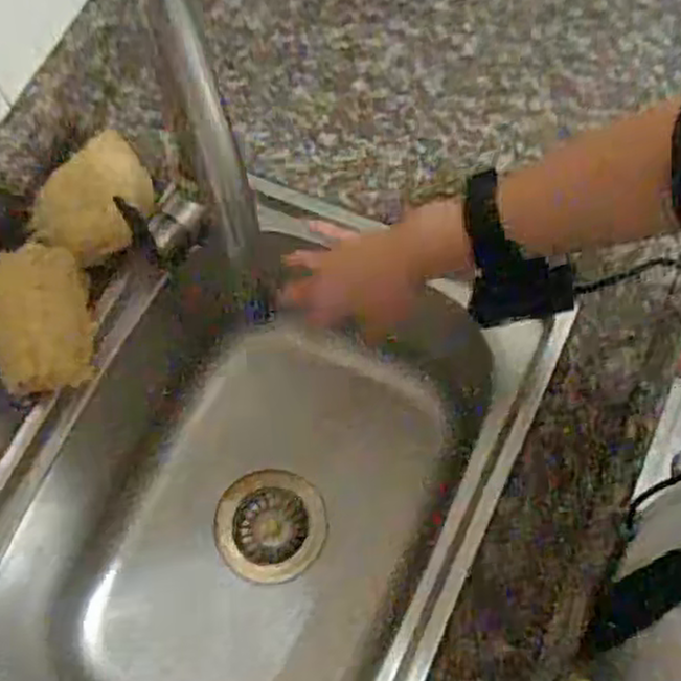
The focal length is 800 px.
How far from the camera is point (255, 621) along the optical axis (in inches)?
28.94

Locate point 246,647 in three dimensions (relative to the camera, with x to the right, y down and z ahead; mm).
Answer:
(-87, 285, 717)

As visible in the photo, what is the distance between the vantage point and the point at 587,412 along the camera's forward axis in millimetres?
591

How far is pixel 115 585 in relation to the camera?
0.729 m

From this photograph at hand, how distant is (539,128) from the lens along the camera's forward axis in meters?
0.697

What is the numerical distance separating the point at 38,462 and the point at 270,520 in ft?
0.782

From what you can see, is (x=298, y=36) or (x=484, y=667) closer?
(x=484, y=667)

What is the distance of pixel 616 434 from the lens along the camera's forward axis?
58.2cm

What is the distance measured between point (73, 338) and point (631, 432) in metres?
0.424

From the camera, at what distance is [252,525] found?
2.517ft

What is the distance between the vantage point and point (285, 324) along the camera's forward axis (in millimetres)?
688

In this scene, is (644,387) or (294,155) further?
(294,155)

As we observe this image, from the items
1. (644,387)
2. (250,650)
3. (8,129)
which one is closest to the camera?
(644,387)

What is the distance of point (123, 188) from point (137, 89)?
143 mm

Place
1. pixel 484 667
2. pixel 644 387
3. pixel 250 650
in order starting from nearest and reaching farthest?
pixel 484 667 → pixel 644 387 → pixel 250 650

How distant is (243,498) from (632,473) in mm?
367

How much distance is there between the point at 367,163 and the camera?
688mm

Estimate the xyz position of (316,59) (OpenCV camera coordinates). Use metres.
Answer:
(-0.022, -0.250, 0.741)

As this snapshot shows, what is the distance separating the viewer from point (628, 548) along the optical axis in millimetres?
536

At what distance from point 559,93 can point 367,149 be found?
0.571ft

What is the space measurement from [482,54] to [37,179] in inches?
15.72

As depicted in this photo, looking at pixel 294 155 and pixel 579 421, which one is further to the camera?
pixel 294 155

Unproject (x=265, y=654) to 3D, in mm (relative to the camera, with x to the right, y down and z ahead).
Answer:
(-70, 291, 714)
